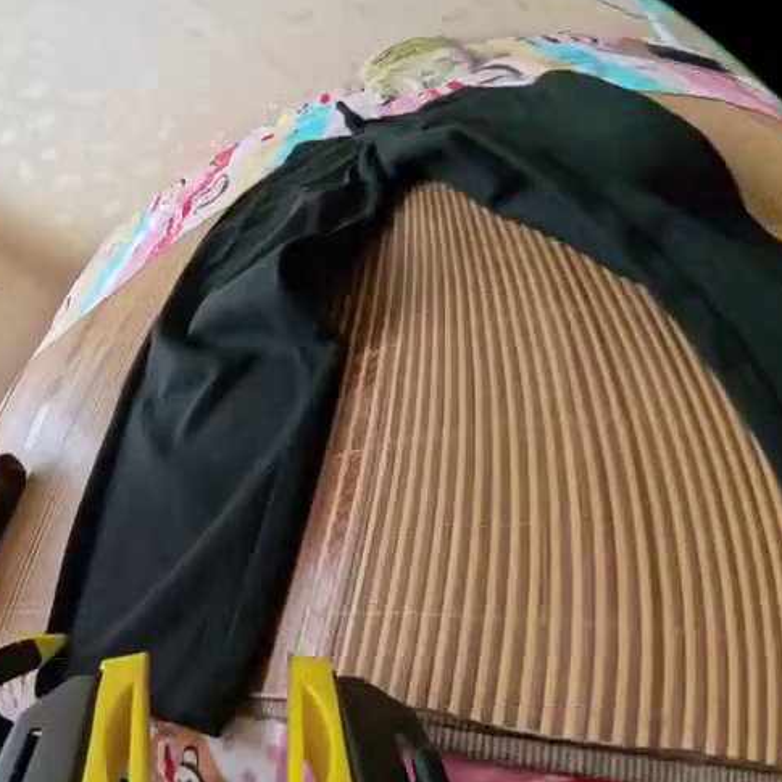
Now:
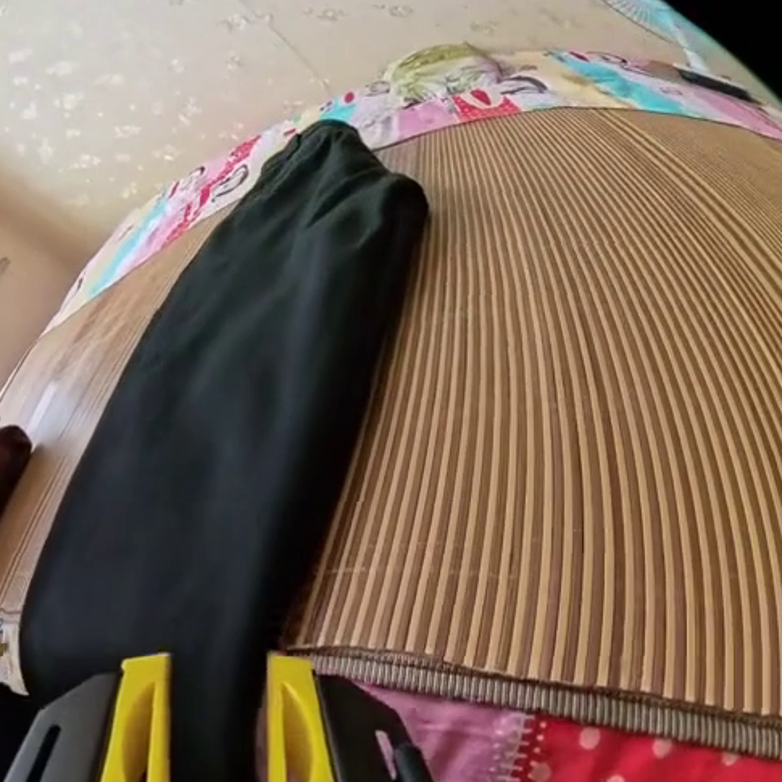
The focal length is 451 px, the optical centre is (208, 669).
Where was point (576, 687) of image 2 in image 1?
[614, 747]
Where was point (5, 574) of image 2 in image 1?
[5, 608]
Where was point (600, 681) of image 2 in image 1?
[640, 740]
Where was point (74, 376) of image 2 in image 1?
[66, 401]
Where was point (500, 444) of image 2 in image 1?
[521, 467]
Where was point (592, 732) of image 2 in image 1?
out of view
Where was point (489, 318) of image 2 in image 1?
[496, 324]
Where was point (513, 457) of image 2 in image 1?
[536, 482]
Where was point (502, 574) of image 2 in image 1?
[531, 619]
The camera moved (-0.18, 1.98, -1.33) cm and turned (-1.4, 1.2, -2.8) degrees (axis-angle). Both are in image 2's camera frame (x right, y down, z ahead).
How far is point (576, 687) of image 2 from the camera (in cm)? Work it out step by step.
Match in image 1: (614, 747)
Lens distortion: too large to triangulate
Depth by eye ≈ 11.5 cm
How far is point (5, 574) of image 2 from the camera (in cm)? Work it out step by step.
Match in image 1: (5, 608)
Lens distortion: too large to triangulate
Depth by eye ≈ 46.7 cm
